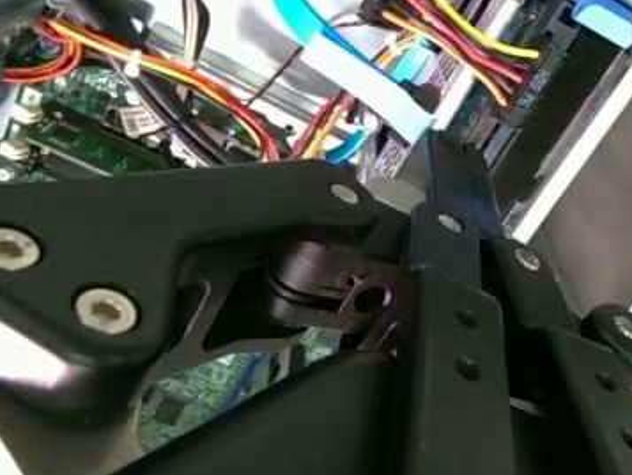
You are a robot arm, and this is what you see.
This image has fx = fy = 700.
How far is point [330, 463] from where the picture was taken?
73 millimeters
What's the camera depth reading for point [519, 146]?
193 millimeters
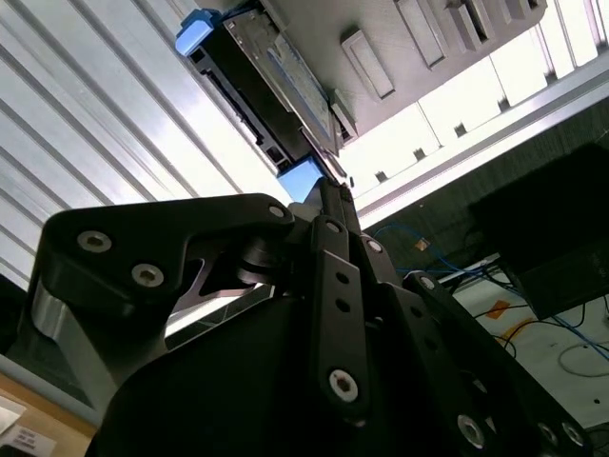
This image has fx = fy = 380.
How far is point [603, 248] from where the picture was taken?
952 millimeters
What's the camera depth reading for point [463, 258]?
1421 millimeters
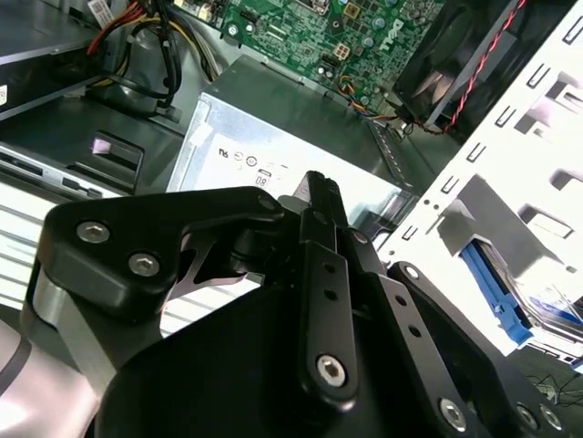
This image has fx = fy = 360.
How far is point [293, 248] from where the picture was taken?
105 millimeters
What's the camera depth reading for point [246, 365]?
67 millimeters
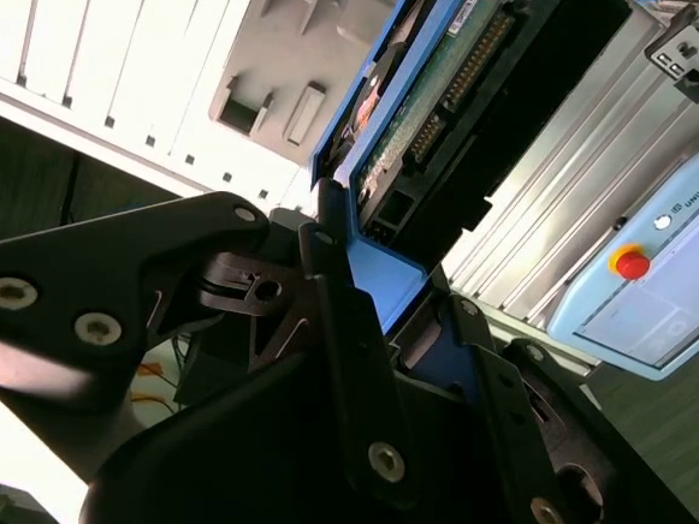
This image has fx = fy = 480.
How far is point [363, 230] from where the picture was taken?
138 millimeters
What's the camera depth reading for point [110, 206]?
1360 millimeters
